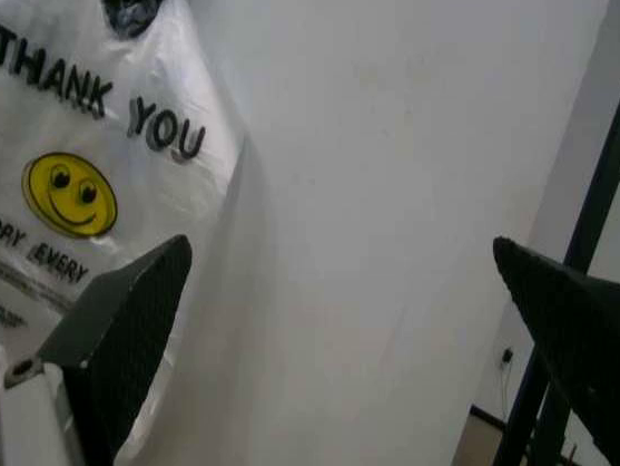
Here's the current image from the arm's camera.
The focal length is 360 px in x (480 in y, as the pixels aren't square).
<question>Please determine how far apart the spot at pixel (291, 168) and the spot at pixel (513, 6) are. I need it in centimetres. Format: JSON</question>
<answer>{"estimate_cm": 30.9}</answer>
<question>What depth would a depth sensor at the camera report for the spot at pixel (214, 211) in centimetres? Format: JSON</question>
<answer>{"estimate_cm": 37.2}</answer>
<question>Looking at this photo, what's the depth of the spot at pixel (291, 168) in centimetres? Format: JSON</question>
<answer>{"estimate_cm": 42.9}</answer>
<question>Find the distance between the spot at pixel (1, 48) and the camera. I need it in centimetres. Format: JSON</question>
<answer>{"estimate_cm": 37.5}</answer>
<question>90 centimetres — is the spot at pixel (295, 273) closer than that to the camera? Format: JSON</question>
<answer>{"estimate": true}</answer>
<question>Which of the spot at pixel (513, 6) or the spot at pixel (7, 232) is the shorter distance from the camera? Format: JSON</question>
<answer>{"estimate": "spot at pixel (7, 232)"}</answer>
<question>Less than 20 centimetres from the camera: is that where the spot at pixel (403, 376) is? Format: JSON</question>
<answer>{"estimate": false}</answer>
